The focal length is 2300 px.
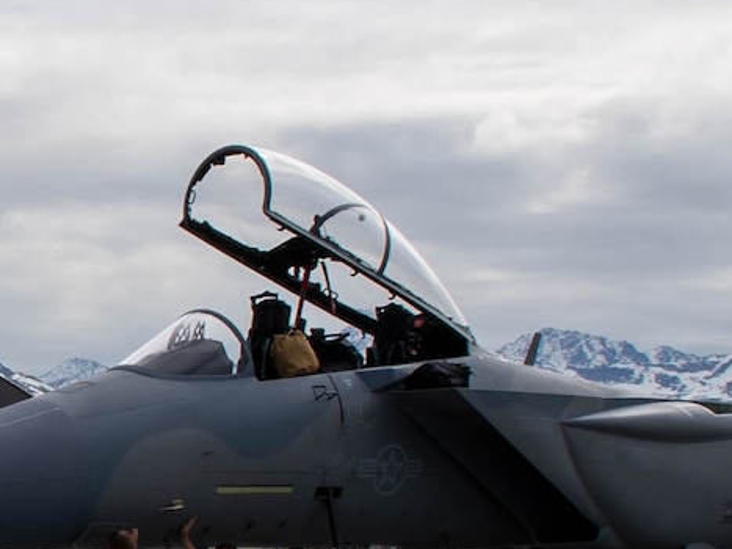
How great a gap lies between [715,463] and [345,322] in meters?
2.84

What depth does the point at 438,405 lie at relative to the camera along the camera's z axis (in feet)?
46.6

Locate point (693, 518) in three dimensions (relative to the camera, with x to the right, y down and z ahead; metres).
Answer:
(2.10, 1.59, 15.47)

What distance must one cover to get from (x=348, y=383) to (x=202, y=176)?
155 cm

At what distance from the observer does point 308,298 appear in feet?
46.8

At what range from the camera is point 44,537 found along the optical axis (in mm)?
12506

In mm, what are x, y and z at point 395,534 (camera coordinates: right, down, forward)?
(172, 1586, 14215)

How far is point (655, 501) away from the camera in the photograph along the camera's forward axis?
15.2m

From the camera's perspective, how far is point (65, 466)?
12.5 meters

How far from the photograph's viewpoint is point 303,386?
45.0 feet

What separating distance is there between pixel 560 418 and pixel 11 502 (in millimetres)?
3986

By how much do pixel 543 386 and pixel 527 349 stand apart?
1.64 metres

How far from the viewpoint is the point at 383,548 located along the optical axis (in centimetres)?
1415

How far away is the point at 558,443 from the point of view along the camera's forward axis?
14696mm

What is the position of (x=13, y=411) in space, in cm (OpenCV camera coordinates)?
(-195, 76, 1263)

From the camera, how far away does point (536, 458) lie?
1454cm
